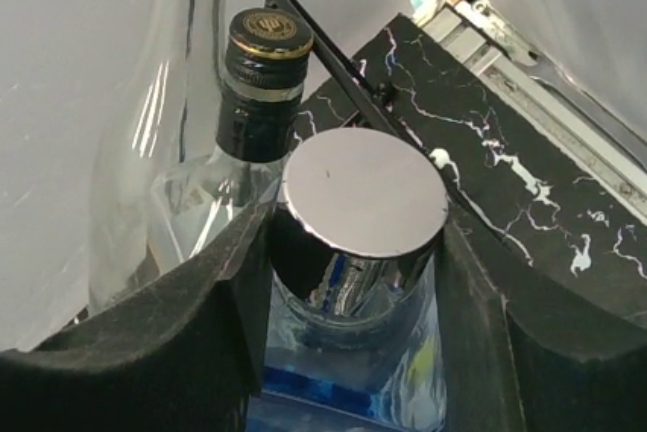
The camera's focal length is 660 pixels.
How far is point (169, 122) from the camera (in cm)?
31.1
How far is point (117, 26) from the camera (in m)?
0.409
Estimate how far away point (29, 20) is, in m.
0.377
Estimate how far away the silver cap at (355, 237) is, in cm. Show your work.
Real span ≈ 4.0 cm
Endpoints: (337, 320), (378, 133)
Span in pixels = √((378 - 337)² + (320 - 133)²) = 191 px
Depth = focal length · real span / span in pixels = 660 · 4.0 / 191 = 13.8 cm
